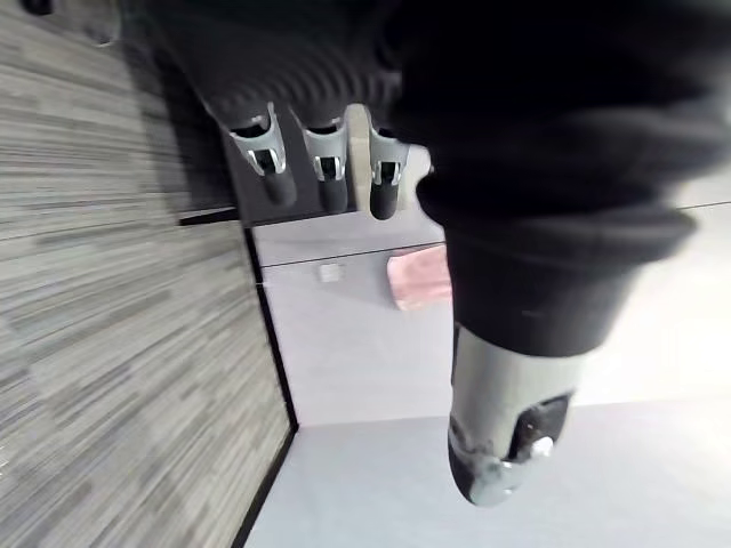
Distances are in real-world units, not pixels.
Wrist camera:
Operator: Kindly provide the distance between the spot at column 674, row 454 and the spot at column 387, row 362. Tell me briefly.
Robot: Roughly 3.8 feet in a straight line.
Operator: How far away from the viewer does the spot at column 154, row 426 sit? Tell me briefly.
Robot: Looks like 3.0 feet.
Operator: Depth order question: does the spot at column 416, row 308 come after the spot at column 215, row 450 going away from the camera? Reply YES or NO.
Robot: YES
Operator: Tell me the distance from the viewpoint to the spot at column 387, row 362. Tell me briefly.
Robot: The spot at column 387, row 362 sits about 5.3 feet away.
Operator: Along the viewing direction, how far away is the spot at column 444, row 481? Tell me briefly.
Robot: That's 4.5 feet.
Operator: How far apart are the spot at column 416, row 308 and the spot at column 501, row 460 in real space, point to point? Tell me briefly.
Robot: Around 4.7 feet, point to point.
